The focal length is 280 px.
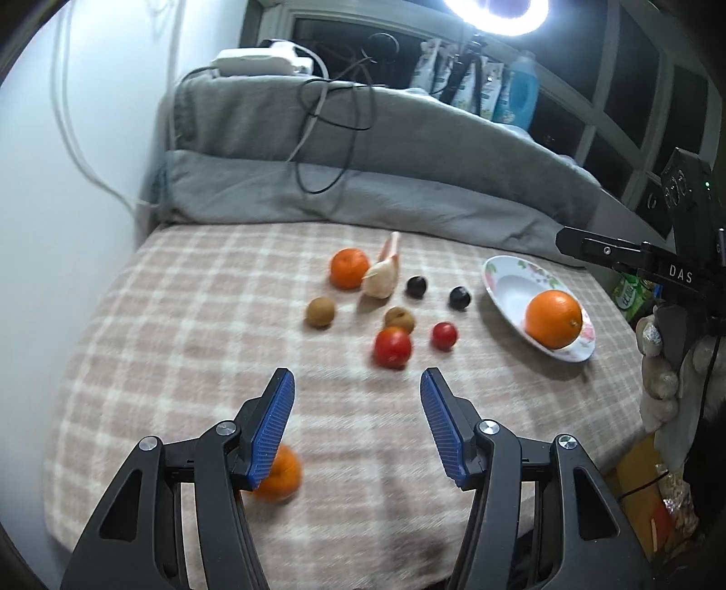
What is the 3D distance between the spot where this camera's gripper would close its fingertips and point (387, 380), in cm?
8.8

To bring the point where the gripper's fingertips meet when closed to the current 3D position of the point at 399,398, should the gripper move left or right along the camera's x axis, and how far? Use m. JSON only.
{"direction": "right", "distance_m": 0.031}

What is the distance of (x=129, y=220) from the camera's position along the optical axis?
26.0 centimetres

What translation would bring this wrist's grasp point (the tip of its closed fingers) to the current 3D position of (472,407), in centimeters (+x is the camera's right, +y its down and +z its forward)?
(4.1, 0.3, -4.1)

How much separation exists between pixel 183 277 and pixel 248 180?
167 millimetres

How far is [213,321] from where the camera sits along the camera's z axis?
22.0 centimetres

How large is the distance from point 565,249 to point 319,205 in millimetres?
302

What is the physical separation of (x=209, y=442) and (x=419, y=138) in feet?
1.387

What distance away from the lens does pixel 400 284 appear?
30.8cm

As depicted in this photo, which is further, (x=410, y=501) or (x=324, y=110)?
(x=324, y=110)

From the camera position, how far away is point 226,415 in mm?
164

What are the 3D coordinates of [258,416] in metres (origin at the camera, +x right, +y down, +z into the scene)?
(-0.033, 0.038, 0.083)

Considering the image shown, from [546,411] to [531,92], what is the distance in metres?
0.802

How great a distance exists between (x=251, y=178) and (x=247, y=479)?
370 millimetres

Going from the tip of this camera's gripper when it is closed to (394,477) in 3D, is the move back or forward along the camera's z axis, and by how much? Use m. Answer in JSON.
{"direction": "forward", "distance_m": 0.025}

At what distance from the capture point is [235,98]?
0.922 ft

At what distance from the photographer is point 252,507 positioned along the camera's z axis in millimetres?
124

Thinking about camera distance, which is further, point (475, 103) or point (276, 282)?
point (475, 103)

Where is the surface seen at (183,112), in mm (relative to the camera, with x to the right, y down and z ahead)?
(-246, -267, 268)

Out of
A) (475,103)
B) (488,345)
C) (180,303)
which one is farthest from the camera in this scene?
(475,103)

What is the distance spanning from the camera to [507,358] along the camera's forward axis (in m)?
0.250

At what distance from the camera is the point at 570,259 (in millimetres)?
449

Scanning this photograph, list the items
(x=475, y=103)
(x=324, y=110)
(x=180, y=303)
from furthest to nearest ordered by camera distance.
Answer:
(x=475, y=103) → (x=324, y=110) → (x=180, y=303)

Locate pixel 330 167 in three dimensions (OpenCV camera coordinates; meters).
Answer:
(-0.039, -0.189, 0.361)

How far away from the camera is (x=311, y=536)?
0.118 meters

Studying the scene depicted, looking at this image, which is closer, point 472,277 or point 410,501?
point 410,501

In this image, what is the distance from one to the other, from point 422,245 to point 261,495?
35.2 cm
